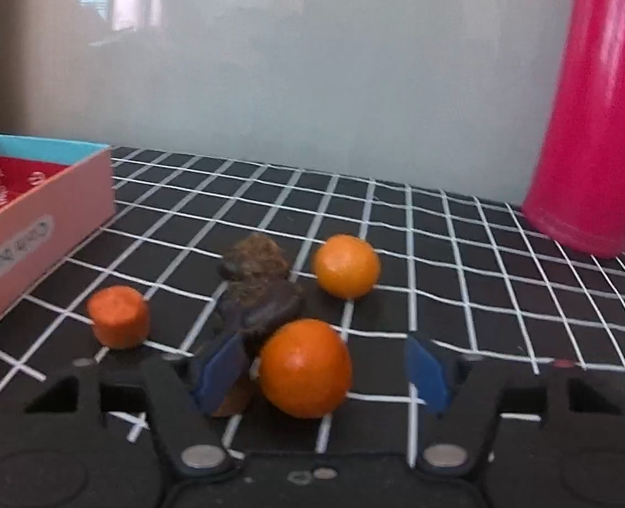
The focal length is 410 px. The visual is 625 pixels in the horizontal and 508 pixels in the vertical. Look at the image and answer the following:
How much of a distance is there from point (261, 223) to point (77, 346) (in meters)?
0.18

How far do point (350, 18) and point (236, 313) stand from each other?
14.11 inches

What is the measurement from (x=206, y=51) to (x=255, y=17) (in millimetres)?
72

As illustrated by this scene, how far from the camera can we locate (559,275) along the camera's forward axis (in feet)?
1.02

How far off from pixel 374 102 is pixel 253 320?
33.3cm

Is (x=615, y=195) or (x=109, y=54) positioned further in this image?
(x=109, y=54)

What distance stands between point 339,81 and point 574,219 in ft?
0.97

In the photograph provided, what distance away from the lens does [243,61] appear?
43.9 centimetres

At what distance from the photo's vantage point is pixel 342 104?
0.45 metres

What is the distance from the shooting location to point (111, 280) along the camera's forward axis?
9.62 inches

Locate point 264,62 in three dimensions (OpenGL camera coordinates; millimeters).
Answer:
(-57, 220, -437)

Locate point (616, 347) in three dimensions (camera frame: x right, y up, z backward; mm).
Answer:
(217, -69, -230)

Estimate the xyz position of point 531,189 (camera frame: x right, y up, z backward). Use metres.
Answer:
(0.242, 0.071, -0.405)

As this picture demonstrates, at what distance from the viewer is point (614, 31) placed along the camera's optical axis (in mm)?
264

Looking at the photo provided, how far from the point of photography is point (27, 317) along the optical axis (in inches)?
7.89

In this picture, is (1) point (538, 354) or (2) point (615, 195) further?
(2) point (615, 195)

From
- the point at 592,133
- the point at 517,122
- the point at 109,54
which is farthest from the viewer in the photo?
the point at 109,54

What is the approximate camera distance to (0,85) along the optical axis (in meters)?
0.50

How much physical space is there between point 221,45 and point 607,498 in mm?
507

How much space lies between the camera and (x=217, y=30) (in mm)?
425

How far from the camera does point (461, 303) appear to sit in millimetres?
266

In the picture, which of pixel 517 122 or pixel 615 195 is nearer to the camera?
pixel 615 195

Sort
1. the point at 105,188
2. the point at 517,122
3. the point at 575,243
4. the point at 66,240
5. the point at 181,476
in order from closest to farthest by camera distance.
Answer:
the point at 181,476 → the point at 66,240 → the point at 105,188 → the point at 575,243 → the point at 517,122
